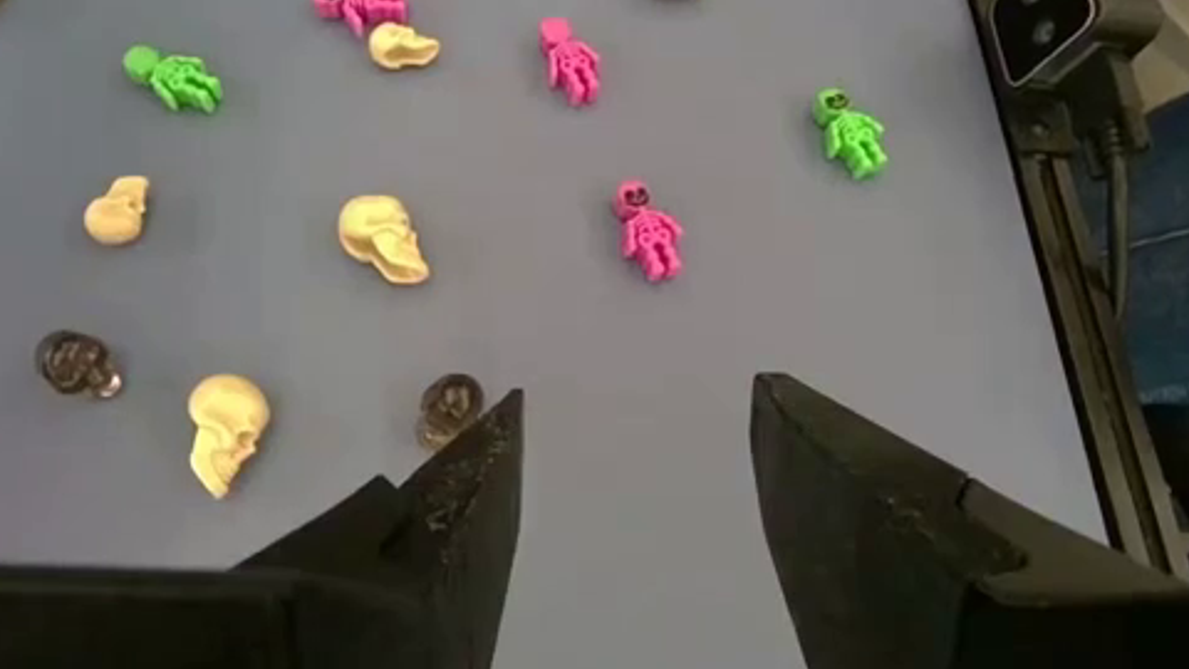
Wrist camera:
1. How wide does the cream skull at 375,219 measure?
Approx. 21 mm
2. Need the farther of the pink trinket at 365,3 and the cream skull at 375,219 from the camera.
The pink trinket
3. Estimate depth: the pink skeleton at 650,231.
Approx. 265 mm
